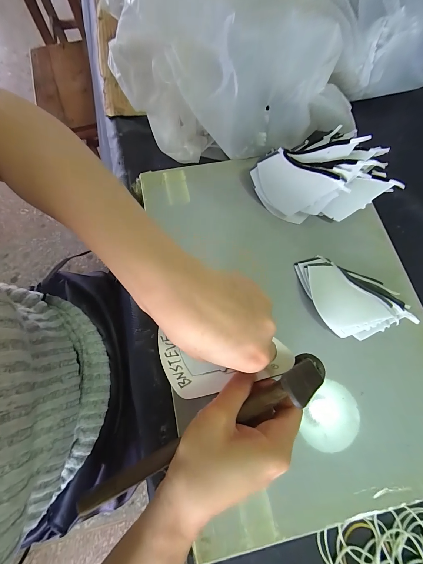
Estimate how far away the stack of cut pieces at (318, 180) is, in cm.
28.6
